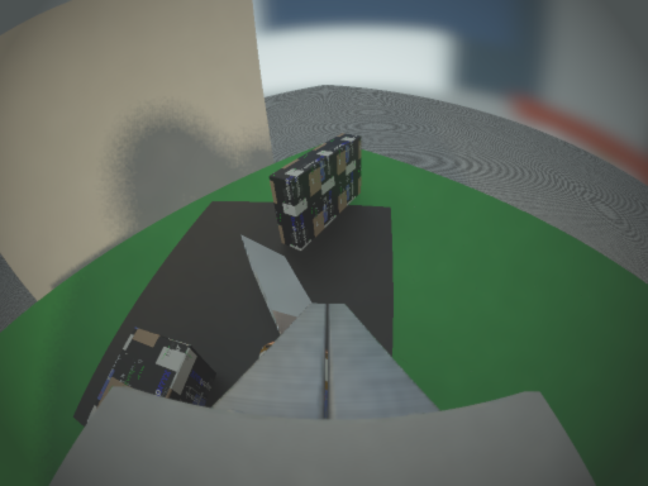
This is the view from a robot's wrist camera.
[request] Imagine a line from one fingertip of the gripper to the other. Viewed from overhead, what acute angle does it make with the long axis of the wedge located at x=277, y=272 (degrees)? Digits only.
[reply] 62
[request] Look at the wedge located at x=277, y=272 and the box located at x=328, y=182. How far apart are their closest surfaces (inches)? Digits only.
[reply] 0.6
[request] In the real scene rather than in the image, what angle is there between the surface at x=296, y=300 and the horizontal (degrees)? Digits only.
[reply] 51
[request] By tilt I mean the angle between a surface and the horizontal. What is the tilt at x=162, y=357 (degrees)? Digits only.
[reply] 0
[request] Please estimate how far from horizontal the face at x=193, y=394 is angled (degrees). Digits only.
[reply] 90
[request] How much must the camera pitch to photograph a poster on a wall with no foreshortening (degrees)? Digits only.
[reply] 40
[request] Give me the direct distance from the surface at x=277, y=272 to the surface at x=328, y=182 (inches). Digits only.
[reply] 4.5
